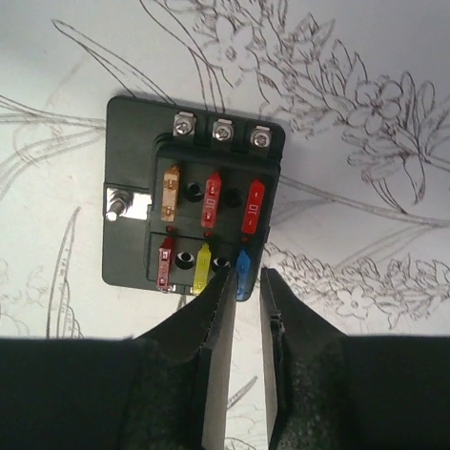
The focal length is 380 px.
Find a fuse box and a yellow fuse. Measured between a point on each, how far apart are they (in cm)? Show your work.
Fuse box: at (192, 173), depth ≈ 14.5 cm
Yellow fuse: at (173, 175), depth ≈ 14.0 cm
Gap in the image plane ≈ 0.7 cm
Depth gap = 14.5 - 14.0 = 0.5 cm
Straight-line distance = sqrt(gap in the image plane^2 + depth gap^2) = sqrt(0.7^2 + 0.5^2) = 0.9 cm
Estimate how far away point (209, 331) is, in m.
0.083
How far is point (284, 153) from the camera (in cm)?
15.8
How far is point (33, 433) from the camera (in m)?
0.030
